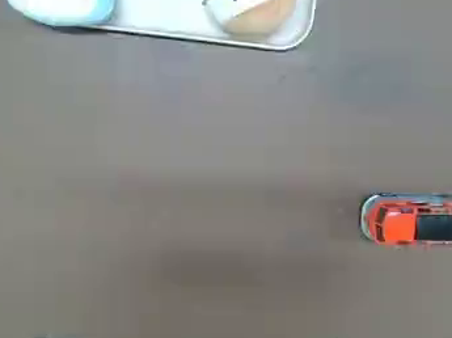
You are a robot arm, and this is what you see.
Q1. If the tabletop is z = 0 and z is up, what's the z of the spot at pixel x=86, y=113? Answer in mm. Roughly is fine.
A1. 0

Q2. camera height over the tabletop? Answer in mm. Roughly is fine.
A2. 552

